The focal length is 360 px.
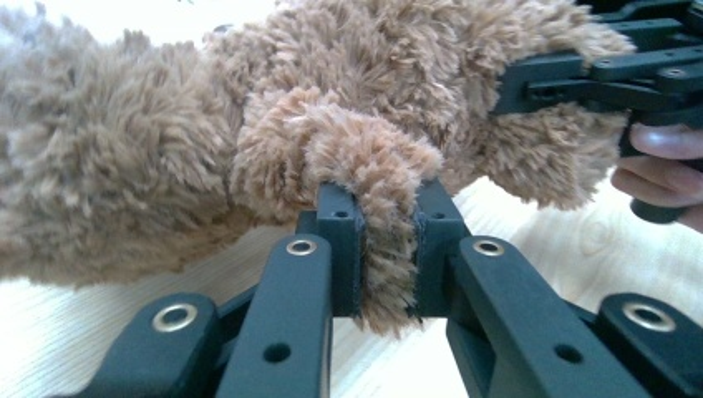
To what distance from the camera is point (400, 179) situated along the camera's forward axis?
0.302 ft

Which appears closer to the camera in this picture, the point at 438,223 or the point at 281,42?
the point at 438,223

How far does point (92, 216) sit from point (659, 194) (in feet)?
0.839

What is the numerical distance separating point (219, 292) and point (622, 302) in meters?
0.191

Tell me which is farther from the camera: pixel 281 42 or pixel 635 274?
pixel 635 274

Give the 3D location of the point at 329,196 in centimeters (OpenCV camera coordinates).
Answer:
(-0.6, -0.1, 9.2)

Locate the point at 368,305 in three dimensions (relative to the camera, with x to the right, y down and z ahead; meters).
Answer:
(0.004, 0.026, 0.089)

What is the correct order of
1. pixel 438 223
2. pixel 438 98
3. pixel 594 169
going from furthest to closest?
pixel 594 169 > pixel 438 98 > pixel 438 223

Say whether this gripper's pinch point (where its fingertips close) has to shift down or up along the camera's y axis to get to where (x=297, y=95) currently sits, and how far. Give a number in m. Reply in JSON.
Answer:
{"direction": "up", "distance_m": 0.027}

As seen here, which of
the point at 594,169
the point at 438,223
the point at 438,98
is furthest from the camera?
the point at 594,169

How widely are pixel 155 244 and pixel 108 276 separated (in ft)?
0.076

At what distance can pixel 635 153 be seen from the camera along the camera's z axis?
17.3 centimetres

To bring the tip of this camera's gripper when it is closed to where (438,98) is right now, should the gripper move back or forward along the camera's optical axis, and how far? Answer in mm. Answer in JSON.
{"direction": "forward", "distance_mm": 36}

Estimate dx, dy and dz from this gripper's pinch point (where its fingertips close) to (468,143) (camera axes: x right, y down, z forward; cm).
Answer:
(4.8, -2.1, 5.5)

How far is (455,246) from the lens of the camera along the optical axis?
8.3 cm

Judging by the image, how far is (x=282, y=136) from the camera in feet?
0.345

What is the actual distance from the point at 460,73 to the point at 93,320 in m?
0.215

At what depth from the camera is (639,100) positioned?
14.1cm

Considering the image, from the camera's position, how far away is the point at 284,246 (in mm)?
76

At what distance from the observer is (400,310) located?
87 mm

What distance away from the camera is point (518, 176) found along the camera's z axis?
16.9 cm

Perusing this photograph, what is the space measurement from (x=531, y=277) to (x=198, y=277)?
190 millimetres

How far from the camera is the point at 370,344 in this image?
0.199m

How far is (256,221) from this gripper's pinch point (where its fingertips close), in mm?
49

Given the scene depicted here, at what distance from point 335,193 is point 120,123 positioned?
0.065m

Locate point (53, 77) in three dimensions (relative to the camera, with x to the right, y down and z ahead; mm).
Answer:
(-82, -34, 98)
